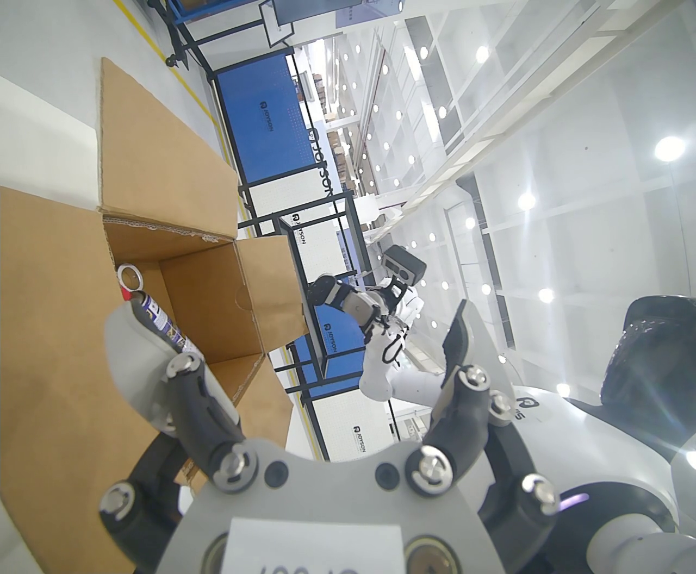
what is distance of pixel (86, 403) to the camera
1. 0.28 m
2. 0.59 m
3. 1.23 m
4. 0.14 m

4

From the camera, how far is pixel (388, 37)?
1. 4.56 m
2. 8.03 m
3. 24.91 m
4. 14.15 m

1

is pixel (278, 7) closer than 4 m to the camera
1. No
2. Yes

2

